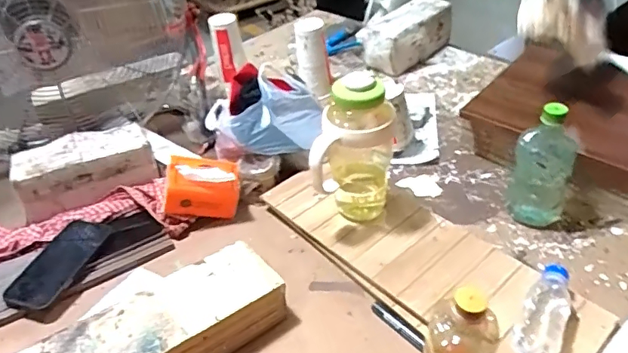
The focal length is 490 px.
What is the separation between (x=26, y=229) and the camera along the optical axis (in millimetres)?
823

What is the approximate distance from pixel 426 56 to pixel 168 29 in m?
0.650

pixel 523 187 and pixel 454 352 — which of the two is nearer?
pixel 454 352

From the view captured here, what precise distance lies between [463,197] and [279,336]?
41.7 centimetres

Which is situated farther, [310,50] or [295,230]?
[310,50]

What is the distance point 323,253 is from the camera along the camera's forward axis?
76.7cm

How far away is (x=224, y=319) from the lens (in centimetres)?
61.2

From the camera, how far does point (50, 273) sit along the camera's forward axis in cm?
76.6

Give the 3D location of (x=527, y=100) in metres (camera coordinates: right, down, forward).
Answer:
(0.415, -0.148, 0.957)

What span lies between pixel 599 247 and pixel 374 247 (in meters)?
0.352

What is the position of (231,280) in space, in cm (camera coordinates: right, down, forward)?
(-11.1, 13.9, 65.9)

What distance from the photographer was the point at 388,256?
748 millimetres

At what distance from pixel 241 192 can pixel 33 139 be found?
510 mm

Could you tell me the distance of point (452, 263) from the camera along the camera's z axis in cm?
72.4

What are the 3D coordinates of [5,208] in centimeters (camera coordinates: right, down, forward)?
(-59.2, 6.2, 94.5)

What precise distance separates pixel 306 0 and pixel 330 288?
2369mm

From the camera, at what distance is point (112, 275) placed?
77.7cm

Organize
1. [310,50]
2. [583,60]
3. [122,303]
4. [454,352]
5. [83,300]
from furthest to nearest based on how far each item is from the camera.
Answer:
[310,50], [583,60], [83,300], [122,303], [454,352]

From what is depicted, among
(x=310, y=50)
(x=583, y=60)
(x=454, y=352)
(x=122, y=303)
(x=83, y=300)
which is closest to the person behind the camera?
(x=454, y=352)

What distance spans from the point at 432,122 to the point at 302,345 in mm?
594

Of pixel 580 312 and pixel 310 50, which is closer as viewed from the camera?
pixel 580 312

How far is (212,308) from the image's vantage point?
0.615 m

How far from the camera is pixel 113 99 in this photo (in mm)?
1162
